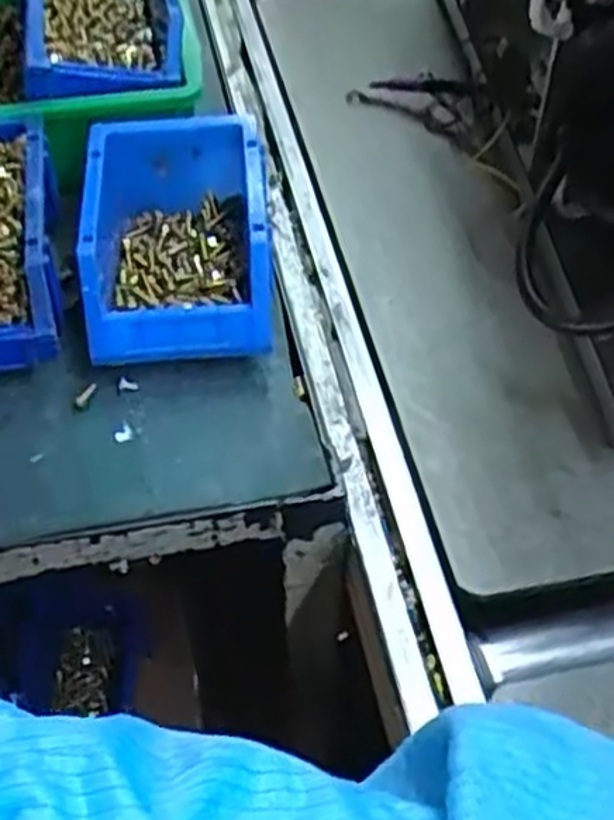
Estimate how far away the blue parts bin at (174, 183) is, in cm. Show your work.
Opposite edges: (178, 117), (178, 360)
Physical size ≈ 15.1 cm
Size in pixels = 360 − 117 = 243 px
Focal length ≈ 930 px
Distance from the camera = focal length × physical size / size in pixels = 930 × 15.1 / 243 = 57.8 cm
